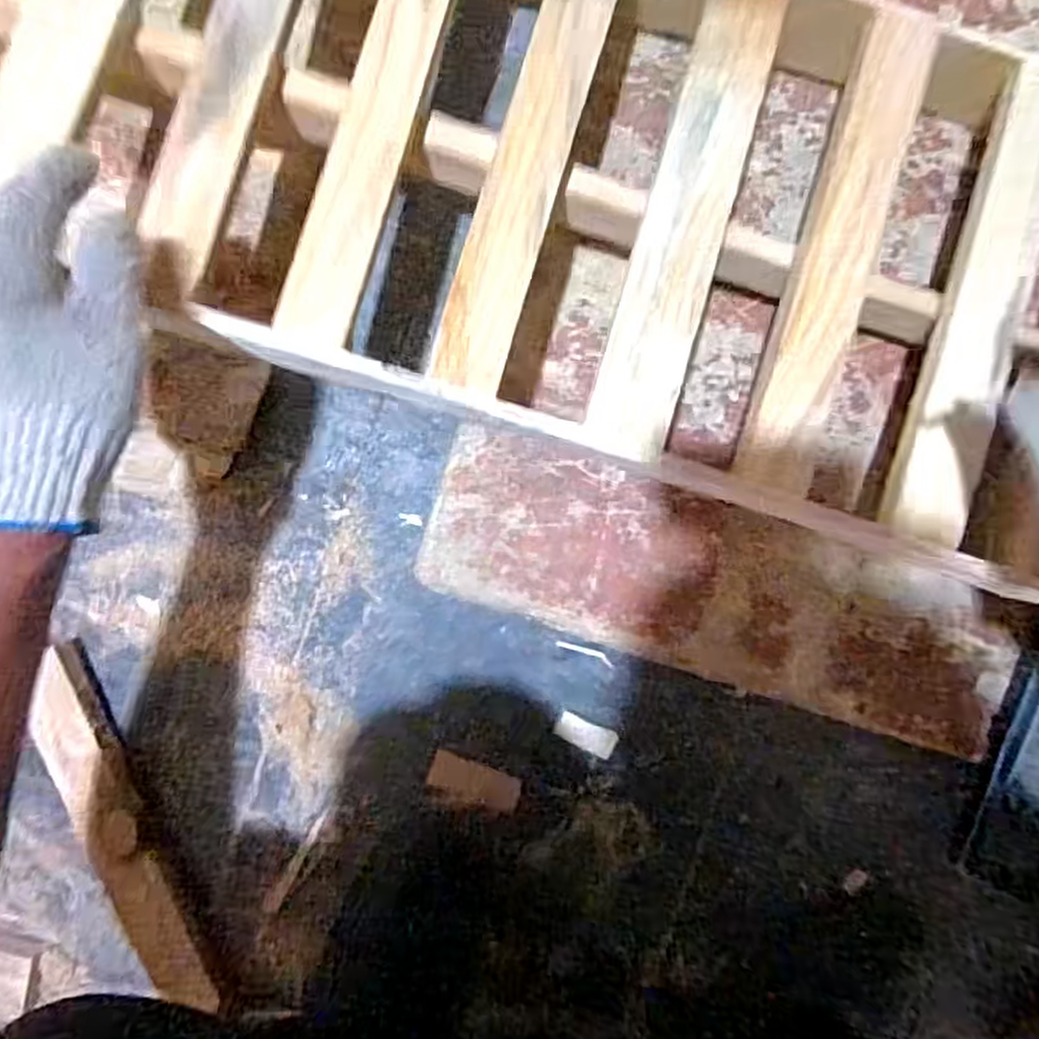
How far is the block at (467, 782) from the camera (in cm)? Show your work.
Edge pixels: (428, 770), (519, 803)
Physical span ~ 6.5 cm
Apparent span = sqrt((519 - 428)**2 + (803 - 770)**2) = 97 px
Focal length ~ 750 px
Depth = focal length * physical span / apparent span = 750 * 6.5 / 97 = 50.3 cm
